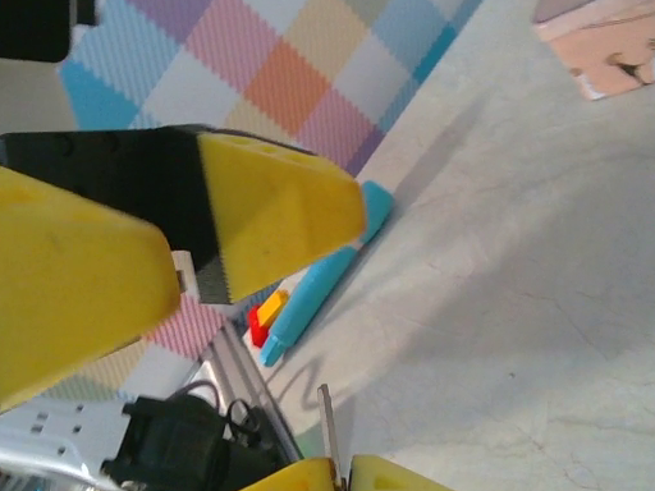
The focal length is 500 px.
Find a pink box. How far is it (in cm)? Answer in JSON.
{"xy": [622, 40], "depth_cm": 34.7}
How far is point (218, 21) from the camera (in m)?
0.591
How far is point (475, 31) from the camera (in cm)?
60.5
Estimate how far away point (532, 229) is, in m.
0.391
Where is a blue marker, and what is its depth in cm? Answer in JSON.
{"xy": [326, 272], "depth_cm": 54.4}
